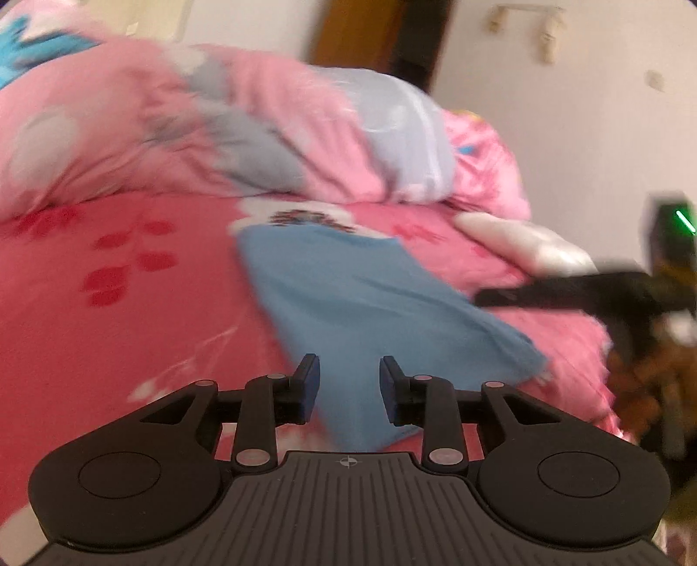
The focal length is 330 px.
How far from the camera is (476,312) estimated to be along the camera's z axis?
0.33 m

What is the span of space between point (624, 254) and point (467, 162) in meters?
0.93

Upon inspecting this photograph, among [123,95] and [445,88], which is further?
[445,88]

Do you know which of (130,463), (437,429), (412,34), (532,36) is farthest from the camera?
(412,34)

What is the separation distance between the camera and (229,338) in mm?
221

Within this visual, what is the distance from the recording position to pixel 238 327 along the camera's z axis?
23.5 centimetres

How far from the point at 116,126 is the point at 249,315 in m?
0.32

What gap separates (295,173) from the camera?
505mm

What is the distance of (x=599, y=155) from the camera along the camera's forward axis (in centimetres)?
102.5

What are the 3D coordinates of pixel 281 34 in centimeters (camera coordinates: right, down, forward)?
(-52.0, -189.9, 188.0)

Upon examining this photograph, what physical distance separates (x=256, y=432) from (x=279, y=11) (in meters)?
2.73

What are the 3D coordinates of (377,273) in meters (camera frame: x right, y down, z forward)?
(0.031, -0.013, 0.355)

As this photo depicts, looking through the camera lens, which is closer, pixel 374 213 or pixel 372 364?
pixel 372 364

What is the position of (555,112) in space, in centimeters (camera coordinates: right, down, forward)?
(98.8, -82.7, 116.5)

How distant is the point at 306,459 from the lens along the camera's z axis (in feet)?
0.20

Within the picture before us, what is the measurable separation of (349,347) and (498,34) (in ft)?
6.69

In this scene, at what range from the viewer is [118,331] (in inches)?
7.42

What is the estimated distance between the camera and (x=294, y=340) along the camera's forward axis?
22.9cm

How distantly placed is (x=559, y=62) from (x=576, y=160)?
539 millimetres

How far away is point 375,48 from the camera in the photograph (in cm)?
218.4

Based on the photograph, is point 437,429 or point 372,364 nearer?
point 437,429

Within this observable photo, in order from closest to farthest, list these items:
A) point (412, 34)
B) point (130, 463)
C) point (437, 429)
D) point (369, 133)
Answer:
point (130, 463) < point (437, 429) < point (369, 133) < point (412, 34)

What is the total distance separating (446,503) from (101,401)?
0.18 meters
